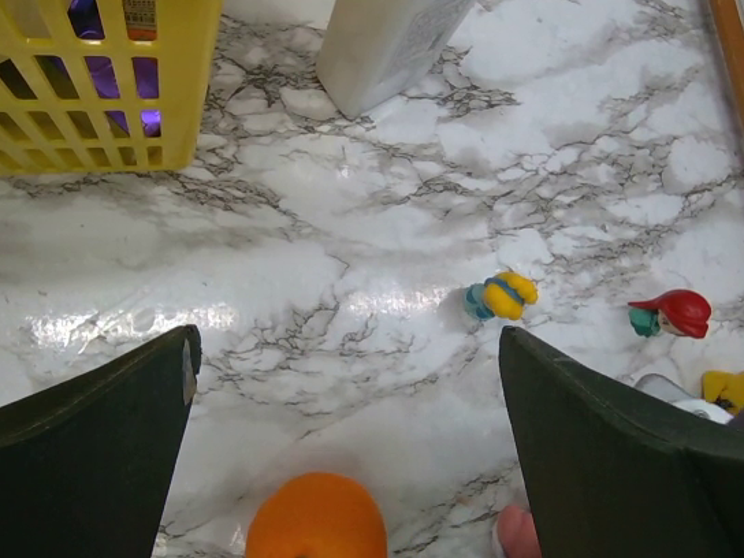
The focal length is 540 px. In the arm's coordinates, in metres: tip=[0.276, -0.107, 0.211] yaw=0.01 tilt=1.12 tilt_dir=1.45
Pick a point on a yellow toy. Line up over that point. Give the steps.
Yellow toy: at (729, 391)
Spot straight below the gripper: (277, 371)
Offset right in the image ≈ 0.325 m
Offset up in the image ≈ -0.013 m
Image right, in the arm's axes = (cos(yaw), sin(yaw)) = (cos(0.01), sin(0.01)) = (1.000, 0.010)
Image up, in the arm's axes = (-sin(yaw), cos(yaw)) = (-0.010, 1.000)
Move = offset right × image right + offset up × image up = 0.325 × (1.000, 0.010) + (-0.013) × (-0.010, 1.000) = (0.325, -0.010) m
Target = tip + move = (0.276, -0.107) + (0.325, -0.010) = (0.601, -0.117) m
Distance to move = √(0.325² + (-0.010)²) = 0.325 m
Lined up to begin with (within 0.02 m)? 0.325 ≥ 0.02, so no
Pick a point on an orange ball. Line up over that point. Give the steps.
Orange ball: at (316, 539)
Spot straight below the gripper: (277, 371)
Offset right in the image ≈ 0.015 m
Offset up in the image ≈ -0.082 m
Image right, in the arm's axes = (cos(yaw), sin(yaw)) = (cos(0.01), sin(0.01)) = (1.000, 0.010)
Image up, in the arm's axes = (-sin(yaw), cos(yaw)) = (-0.010, 1.000)
Move = offset right × image right + offset up × image up = 0.015 × (1.000, 0.010) + (-0.082) × (-0.010, 1.000) = (0.016, -0.082) m
Target = tip + move = (0.276, -0.107) + (0.016, -0.082) = (0.292, -0.189) m
Distance to move = √(0.016² + (-0.082)²) = 0.084 m
Lined up to begin with (within 0.02 m)? 0.084 ≥ 0.02, so no
